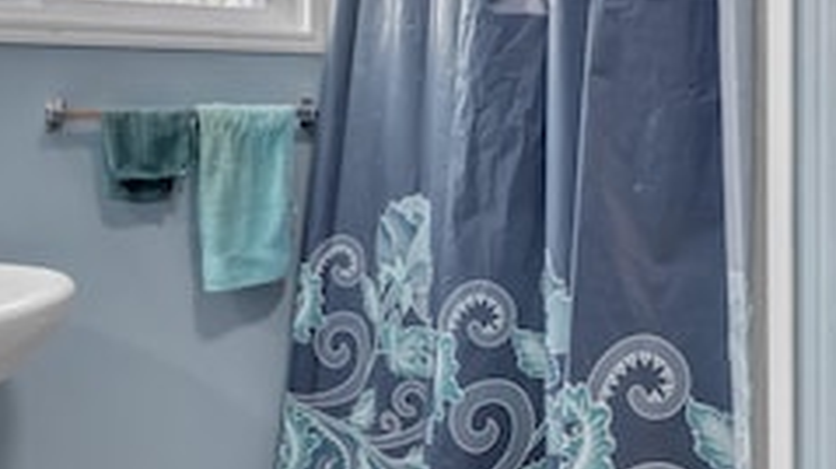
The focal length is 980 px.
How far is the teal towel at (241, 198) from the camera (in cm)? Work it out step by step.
Edges: (250, 104), (241, 291)
Actual span: about 37.0 cm
Span in the image = sqrt((250 - 241)^2 + (291 - 104)^2) = 187 px
Depth = focal length * actual span / span in the image = 980 * 37.0 / 187 = 193.9 cm
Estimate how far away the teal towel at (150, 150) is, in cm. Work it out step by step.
Edges: (101, 154), (197, 154)
Actual span: about 18.0 cm
Span in the image = 197 - 101 = 96 px
Depth = focal length * actual span / span in the image = 980 * 18.0 / 96 = 183.8 cm
